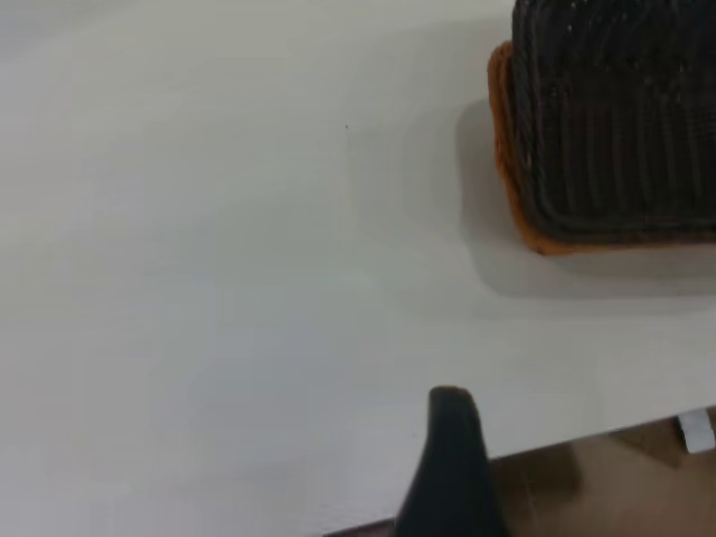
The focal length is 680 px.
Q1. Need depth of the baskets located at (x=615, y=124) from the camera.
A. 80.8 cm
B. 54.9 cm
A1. B

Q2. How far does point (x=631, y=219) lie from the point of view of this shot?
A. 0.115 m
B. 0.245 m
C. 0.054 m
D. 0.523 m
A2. D

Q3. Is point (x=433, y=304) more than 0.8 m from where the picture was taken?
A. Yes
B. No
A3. B

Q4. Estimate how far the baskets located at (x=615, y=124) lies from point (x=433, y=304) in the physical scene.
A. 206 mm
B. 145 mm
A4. A

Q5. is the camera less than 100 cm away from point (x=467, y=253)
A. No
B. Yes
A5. B

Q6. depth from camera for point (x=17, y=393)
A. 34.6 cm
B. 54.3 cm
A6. B

